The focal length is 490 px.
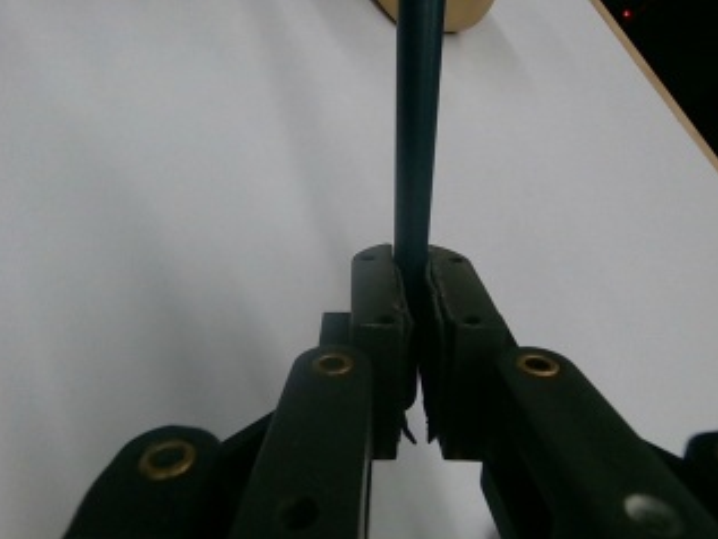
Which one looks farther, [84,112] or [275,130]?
[275,130]

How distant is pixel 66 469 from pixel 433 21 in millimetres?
106

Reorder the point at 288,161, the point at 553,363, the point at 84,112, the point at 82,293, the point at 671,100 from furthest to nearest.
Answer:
the point at 671,100
the point at 288,161
the point at 84,112
the point at 82,293
the point at 553,363

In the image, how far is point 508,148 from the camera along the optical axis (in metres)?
0.229

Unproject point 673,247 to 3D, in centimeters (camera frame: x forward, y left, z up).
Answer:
(26.1, -16.9, 1.2)

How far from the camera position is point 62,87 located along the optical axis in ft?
0.445

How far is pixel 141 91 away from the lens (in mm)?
147

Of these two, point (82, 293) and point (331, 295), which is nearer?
point (82, 293)

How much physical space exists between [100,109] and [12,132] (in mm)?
23

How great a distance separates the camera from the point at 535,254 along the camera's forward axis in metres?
0.201

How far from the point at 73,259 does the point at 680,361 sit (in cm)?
23.7

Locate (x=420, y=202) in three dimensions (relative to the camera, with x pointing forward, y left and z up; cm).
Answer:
(7.8, -1.0, 1.1)

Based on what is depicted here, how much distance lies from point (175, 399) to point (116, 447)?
1.5 centimetres

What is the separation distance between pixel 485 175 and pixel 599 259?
0.066 metres

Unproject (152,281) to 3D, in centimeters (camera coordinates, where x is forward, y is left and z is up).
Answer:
(12.3, 5.2, -0.3)

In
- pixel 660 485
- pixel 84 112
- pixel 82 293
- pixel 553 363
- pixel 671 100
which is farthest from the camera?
pixel 671 100

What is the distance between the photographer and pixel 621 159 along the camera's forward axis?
27.9 cm

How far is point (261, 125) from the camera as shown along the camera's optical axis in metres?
0.163

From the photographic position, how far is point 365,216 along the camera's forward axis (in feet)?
0.547

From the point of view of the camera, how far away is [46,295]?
0.111 m

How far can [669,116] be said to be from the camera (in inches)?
13.70

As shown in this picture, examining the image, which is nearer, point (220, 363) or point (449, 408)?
point (449, 408)

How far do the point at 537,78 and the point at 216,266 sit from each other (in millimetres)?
228
